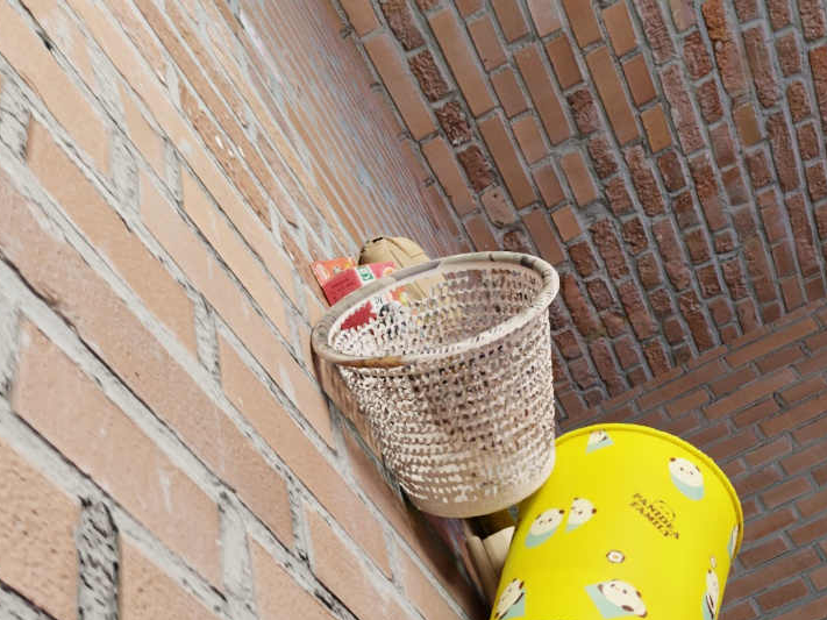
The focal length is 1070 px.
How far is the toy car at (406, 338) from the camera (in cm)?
108.7
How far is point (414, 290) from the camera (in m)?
1.27
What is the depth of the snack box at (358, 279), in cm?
114.1
